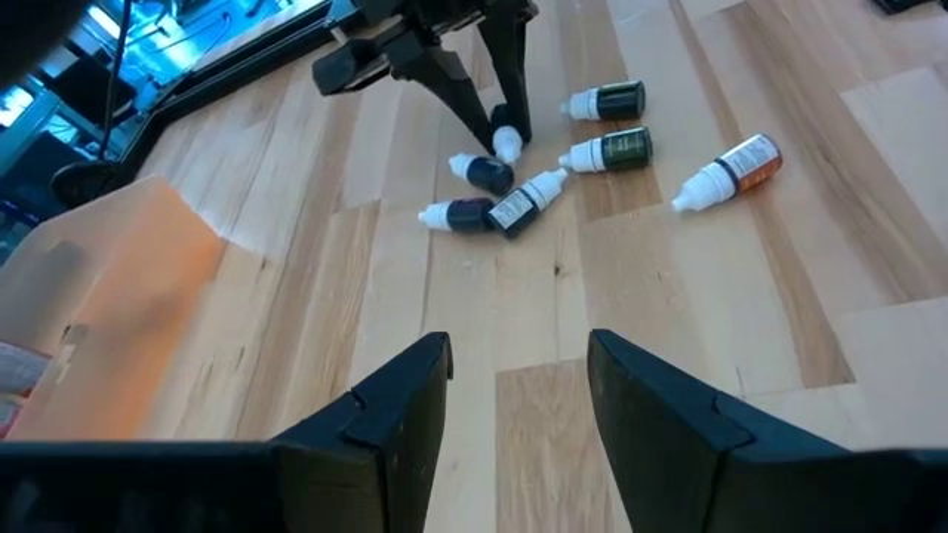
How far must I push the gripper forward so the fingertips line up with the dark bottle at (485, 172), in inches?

~7.4 in

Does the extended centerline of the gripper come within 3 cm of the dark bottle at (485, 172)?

Yes

